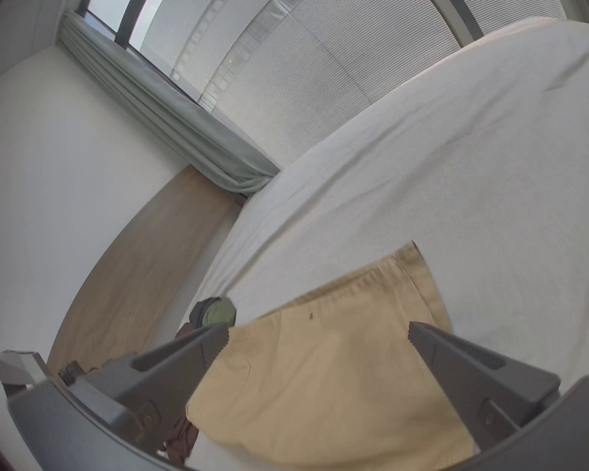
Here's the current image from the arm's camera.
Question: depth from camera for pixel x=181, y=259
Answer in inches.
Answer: 37.5 inches

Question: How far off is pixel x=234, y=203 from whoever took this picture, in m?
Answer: 1.307 meters

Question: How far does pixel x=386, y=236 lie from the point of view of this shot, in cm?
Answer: 24.3 centimeters

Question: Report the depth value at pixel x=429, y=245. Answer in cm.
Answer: 18.4 centimeters

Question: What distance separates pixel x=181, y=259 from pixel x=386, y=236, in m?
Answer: 1.014 meters

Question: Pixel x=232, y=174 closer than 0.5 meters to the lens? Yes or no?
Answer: no

